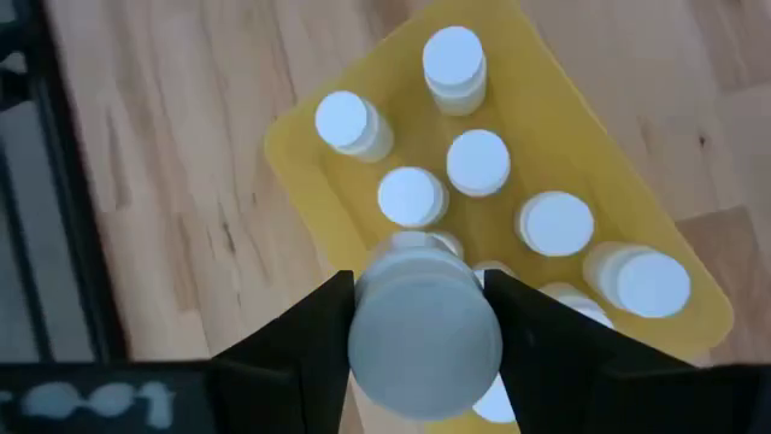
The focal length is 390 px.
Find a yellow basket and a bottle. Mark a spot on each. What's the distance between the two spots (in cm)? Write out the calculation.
Yellow basket: pixel (569, 158), depth ≈ 28.7 cm
Bottle: pixel (352, 127), depth ≈ 25.1 cm
Offset in the image plane ≈ 15.7 cm
Depth offset = 28.7 - 25.1 = 3.6 cm
Straight-line distance = sqrt(offset in the image plane^2 + depth offset^2) = sqrt(15.7^2 + 3.6^2) = 16.1 cm
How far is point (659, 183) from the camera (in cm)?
27.3
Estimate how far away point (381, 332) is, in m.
0.087
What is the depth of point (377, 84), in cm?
29.4
